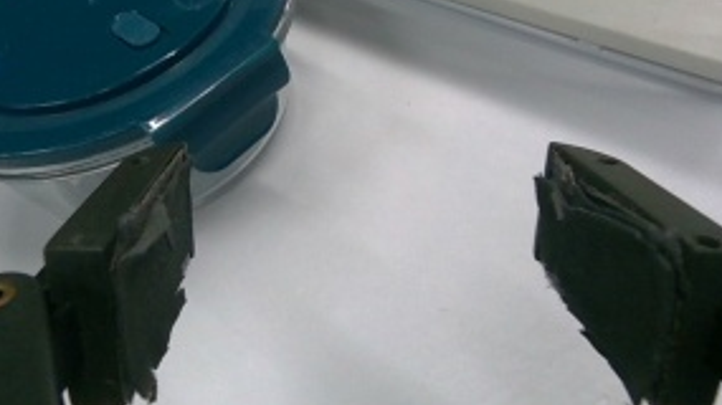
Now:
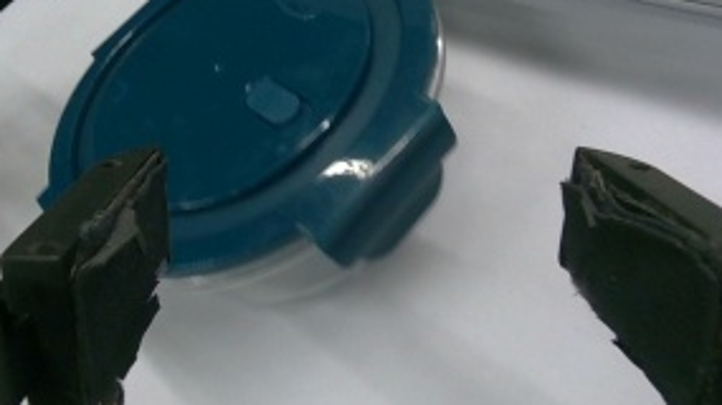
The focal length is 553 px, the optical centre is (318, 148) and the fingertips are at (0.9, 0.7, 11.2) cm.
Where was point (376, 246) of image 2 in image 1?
[207, 156]
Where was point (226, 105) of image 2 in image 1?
[93, 29]
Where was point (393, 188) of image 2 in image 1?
[231, 104]
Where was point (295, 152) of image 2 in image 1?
[147, 68]
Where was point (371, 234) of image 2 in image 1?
[204, 142]
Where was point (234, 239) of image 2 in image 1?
[80, 133]
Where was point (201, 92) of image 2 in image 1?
[72, 18]
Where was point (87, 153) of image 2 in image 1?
out of view
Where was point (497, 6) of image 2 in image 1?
[357, 6]
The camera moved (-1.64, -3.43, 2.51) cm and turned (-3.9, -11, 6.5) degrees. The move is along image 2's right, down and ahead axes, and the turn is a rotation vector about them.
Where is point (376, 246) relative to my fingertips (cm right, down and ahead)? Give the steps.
Match in image 1: (207, 156)
Lens distortion: small
With the camera's turn undone = (207, 156) rotated by (3.9, 11, -6.5) degrees = (314, 125)
Parallax in y = 125 − 246 = -121 px
Pixels from centre = 125 − 148 = -23 px
Depth = (focal length × move down − pixels from centre × move ahead) / parallax = (553 × (-3.43) − (-23) × 2.51) / (-121) = (-1896.79 − (-57.73)) / (-121) = -1839.06 / (-121) = 15.2 cm
Right of the camera = (x − centre x) × depth / focal length = (376 − 318) × 15.2 / 553 = 1.6 cm
Down from the camera = (y − centre y) × depth / focal length = (246 − 148) × 15.2 / 553 = 2.7 cm
Offset = (right, down, depth) − fingertips = (1.6, 2.7, 15.2) − (0.9, 0.7, 11.2) = (0.7, 2.0, 4.0) cm
Between the fingers? no
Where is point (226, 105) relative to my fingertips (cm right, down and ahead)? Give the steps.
Match in image 1: (93, 29)
Lens distortion: small
With the camera's turn undone = (93, 29) rotated by (3.9, 11, -6.5) degrees = (193, 17)
Parallax in y = 17 − 105 = -88 px
Pixels from centre = 17 − 148 = -131 px
Depth = (focal length × move down − pixels from centre × move ahead) / parallax = (553 × (-3.43) − (-131) × 2.51) / (-88) = (-1896.79 − (-328.81)) / (-88) = -1567.98 / (-88) = 17.8 cm
Right of the camera = (x − centre x) × depth / focal length = (226 − 318) × 17.8 / 553 = -3.0 cm
Down from the camera = (y − centre y) × depth / focal length = (105 − 148) × 17.8 / 553 = -1.4 cm
Offset = (right, down, depth) − fingertips = (-3.0, -1.4, 17.8) − (0.9, 0.7, 11.2) = (-3.9, -2.1, 6.6) cm
Between the fingers? no
